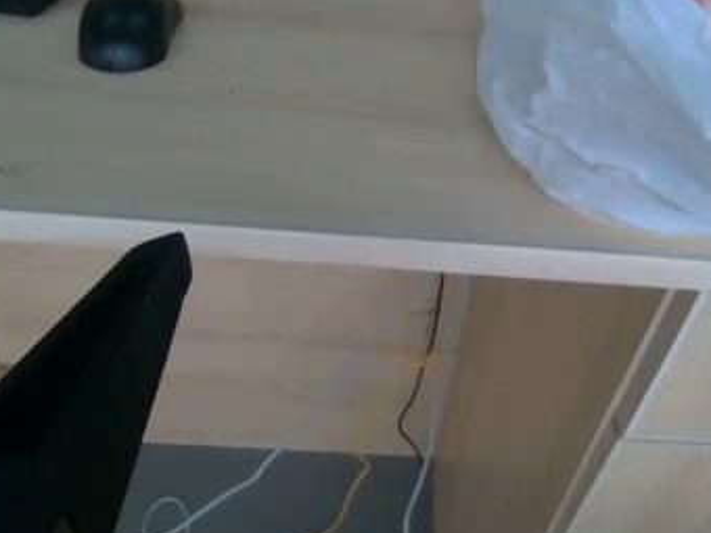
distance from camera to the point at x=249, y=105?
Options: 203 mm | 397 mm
397 mm

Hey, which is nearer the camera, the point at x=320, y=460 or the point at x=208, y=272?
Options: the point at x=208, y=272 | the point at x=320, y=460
the point at x=208, y=272

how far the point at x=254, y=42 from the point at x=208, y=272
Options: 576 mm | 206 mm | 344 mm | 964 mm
576 mm

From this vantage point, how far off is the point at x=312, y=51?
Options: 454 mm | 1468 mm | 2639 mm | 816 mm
454 mm

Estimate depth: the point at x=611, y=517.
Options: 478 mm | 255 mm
478 mm

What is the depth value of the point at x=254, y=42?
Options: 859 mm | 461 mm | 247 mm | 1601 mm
461 mm

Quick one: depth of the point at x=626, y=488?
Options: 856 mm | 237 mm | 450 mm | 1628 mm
450 mm

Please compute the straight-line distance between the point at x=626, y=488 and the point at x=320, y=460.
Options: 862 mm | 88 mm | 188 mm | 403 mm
862 mm

